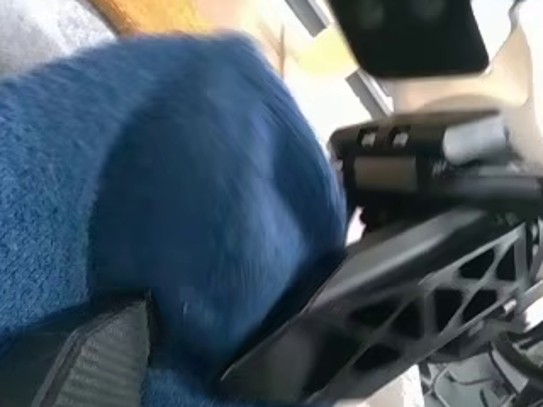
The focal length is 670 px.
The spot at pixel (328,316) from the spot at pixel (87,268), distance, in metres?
0.039
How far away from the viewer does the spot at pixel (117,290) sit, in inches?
4.0
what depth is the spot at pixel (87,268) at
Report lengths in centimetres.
9.5
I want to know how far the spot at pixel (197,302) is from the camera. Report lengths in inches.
4.1
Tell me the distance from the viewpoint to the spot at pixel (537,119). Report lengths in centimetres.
15.5
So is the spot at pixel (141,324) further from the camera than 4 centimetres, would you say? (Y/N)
Y.
